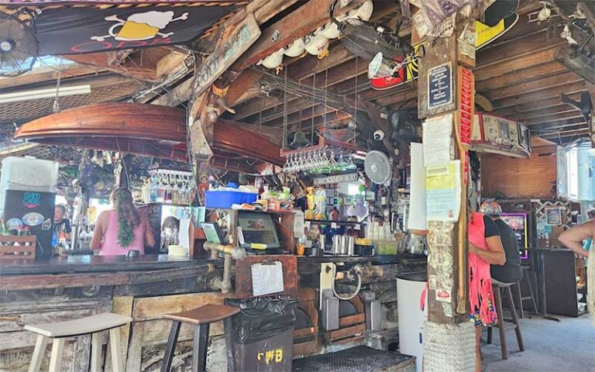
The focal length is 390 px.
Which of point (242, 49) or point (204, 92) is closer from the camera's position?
point (242, 49)

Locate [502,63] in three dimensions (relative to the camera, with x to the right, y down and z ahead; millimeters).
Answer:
(2106, -1262, 4004)

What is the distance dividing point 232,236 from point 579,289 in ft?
22.0

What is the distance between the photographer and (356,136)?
17.6ft

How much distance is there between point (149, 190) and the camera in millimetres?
7051

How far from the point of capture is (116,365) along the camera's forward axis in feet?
6.88

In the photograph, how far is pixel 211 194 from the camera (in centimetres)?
352

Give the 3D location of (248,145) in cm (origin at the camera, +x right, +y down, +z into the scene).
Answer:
(-67, -55, 530)

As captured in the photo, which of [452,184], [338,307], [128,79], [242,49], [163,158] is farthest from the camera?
[163,158]

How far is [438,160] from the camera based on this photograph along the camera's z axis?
2139 millimetres

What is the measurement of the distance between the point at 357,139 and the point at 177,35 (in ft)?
9.10

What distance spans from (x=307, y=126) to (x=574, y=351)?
4773 mm

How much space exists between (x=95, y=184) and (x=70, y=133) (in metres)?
3.53

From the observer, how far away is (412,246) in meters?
4.88

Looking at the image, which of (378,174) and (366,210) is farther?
(366,210)

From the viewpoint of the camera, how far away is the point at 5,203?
8.48 ft

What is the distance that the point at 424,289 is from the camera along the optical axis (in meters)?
3.59

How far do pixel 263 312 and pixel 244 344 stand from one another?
254mm

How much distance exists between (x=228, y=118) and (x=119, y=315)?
14.3ft

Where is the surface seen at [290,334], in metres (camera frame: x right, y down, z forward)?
(-0.05, 1.13, 2.97)

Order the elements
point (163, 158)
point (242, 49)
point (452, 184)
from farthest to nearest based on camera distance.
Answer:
point (163, 158) > point (242, 49) > point (452, 184)

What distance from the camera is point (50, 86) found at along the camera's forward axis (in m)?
4.43

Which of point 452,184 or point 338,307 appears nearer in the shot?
point 452,184
